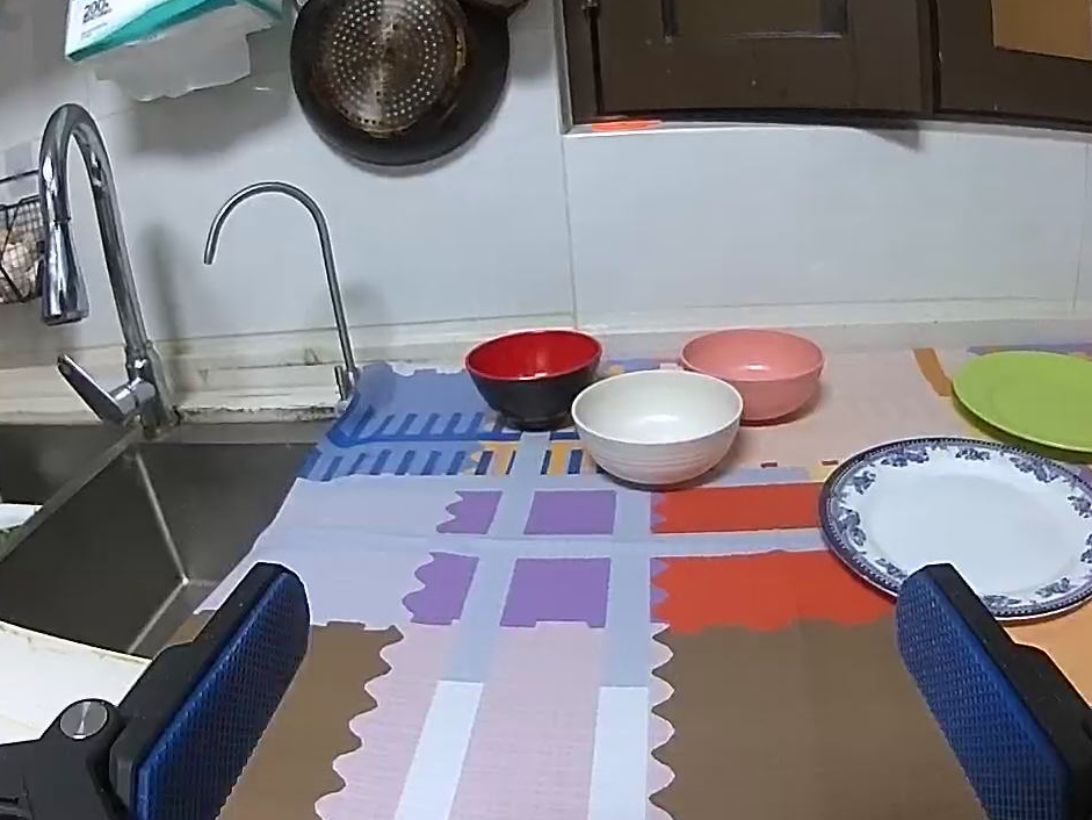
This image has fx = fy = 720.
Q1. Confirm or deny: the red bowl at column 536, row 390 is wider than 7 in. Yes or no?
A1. No

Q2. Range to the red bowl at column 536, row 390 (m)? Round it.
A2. Close to 0.58 m.

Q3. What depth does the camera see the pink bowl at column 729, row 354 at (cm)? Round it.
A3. That's 67 cm.

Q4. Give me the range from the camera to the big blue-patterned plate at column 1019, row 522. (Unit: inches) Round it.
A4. It's about 17 in away.

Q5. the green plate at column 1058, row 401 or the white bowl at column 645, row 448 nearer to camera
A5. Looks like the white bowl.

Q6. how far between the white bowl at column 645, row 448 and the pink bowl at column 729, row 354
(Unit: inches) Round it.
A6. It comes to 9 in.

